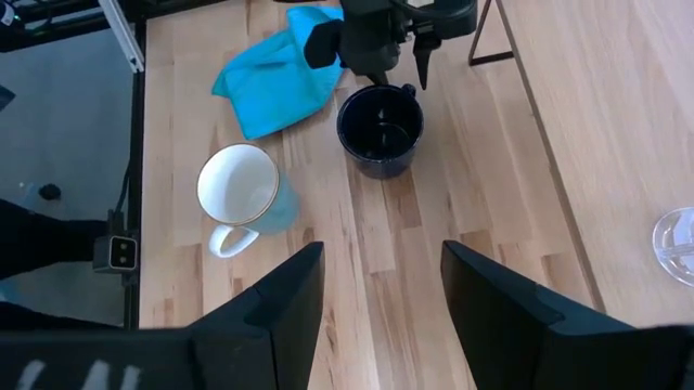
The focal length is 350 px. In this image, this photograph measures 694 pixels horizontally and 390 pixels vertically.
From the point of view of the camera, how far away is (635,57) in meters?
0.34

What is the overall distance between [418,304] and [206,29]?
1.884 feet

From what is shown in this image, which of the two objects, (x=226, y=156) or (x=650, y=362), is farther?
(x=226, y=156)

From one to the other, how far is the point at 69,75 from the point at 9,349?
2.31 meters

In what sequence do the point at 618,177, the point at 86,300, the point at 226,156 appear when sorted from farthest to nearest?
the point at 86,300 > the point at 226,156 > the point at 618,177

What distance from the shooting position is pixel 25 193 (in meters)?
1.59

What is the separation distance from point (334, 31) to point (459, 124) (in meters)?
0.22

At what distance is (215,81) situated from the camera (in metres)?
0.58

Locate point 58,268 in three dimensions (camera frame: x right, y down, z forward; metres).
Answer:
(-1.207, 0.298, 1.416)

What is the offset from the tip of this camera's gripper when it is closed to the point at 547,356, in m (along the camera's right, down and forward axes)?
(0.021, 0.008, -0.052)

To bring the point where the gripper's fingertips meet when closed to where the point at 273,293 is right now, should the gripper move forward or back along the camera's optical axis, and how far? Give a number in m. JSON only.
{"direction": "back", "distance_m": 0.038}

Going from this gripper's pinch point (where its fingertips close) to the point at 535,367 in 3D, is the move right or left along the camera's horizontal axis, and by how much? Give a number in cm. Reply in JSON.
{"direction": "right", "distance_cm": 2.1}

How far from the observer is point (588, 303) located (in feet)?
1.38

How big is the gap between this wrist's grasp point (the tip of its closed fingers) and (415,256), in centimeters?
36.4

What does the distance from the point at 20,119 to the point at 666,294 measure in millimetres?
2425

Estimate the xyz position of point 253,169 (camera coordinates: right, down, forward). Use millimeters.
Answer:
(-123, -32, 430)

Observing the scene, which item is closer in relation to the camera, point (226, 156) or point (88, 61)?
point (226, 156)

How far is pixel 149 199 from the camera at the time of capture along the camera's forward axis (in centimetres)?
53.3

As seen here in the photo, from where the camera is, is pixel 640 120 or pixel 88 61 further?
pixel 88 61

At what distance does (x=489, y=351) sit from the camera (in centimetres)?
7.6

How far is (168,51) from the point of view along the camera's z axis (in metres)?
0.61

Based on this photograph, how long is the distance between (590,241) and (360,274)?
0.862 ft

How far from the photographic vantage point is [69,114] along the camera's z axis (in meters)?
1.69

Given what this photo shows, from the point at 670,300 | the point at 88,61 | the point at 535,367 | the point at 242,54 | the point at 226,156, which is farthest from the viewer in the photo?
the point at 88,61

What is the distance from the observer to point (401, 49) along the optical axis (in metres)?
0.55

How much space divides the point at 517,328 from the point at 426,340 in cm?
40.2

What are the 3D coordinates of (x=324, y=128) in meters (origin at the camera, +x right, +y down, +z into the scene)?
(-0.044, -0.101, 0.530)
